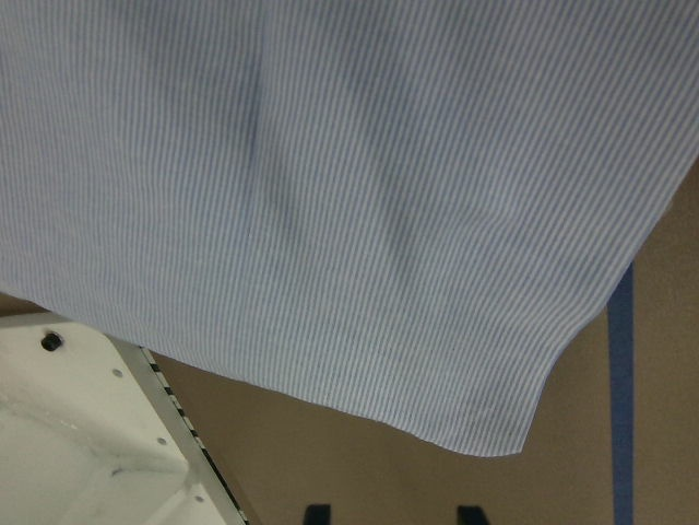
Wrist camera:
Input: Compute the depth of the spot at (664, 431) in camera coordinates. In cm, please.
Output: 23.9 centimeters or so.
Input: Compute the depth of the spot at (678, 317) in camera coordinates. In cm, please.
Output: 20.8 centimeters or so.
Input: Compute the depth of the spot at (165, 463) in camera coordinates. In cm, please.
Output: 35.4 centimeters or so.
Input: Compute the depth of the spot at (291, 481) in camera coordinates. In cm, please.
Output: 33.4 centimeters or so.
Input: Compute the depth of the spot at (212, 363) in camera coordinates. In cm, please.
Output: 26.8 centimeters or so.
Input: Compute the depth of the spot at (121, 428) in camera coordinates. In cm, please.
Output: 34.6 centimeters or so.
